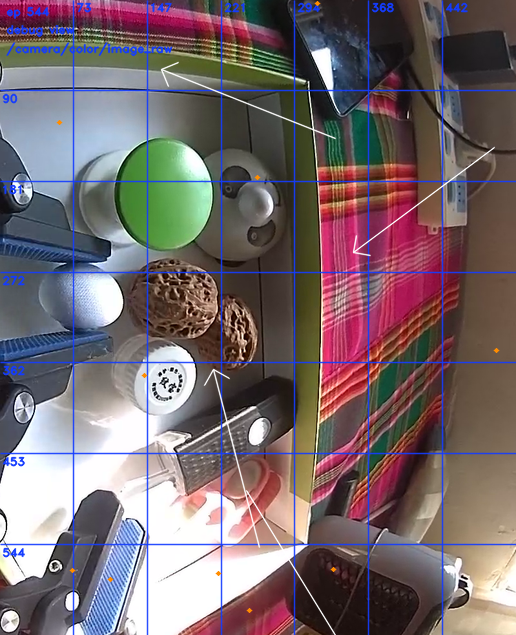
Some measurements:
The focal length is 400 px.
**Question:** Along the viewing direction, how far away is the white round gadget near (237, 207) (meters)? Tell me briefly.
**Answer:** Somewhere near 0.142 metres.

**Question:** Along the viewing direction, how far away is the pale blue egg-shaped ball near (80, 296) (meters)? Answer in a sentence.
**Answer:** The camera is 0.100 metres from the pale blue egg-shaped ball near (80, 296).

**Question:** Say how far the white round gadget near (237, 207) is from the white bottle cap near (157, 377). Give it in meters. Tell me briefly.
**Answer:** Roughly 0.068 metres.

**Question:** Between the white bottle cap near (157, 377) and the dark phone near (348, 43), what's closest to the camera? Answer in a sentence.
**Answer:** The white bottle cap is closer.

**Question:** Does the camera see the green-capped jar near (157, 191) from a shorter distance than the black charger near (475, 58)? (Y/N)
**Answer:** Y.

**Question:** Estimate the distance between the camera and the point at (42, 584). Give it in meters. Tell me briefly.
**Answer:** Estimated at 0.087 metres.

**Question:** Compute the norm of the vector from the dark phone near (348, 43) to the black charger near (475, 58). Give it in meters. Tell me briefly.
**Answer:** 0.149 metres or so.

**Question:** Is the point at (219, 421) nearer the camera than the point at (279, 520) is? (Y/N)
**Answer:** Y.

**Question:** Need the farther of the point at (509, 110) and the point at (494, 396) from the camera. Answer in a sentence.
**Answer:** The point at (494, 396) is the more distant one.

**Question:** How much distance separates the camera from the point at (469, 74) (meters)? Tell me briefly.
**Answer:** 0.260 metres from the camera.

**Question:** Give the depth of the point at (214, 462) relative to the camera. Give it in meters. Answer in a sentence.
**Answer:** The depth is 0.156 metres.

